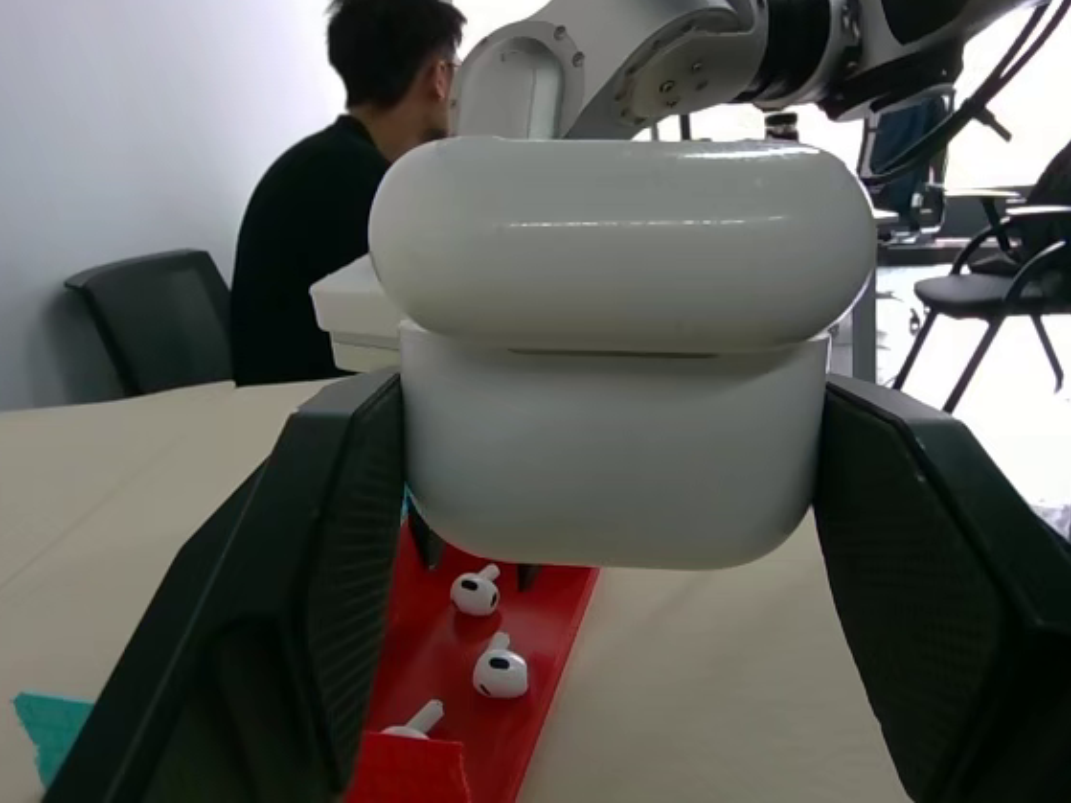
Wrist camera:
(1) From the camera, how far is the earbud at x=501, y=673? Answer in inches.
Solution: ~10.0 inches
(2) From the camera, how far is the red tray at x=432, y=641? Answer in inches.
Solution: ~11.6 inches
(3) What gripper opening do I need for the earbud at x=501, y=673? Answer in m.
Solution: ~0.017 meters
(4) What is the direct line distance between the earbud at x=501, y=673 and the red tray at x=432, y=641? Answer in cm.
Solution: ~5.0 centimeters
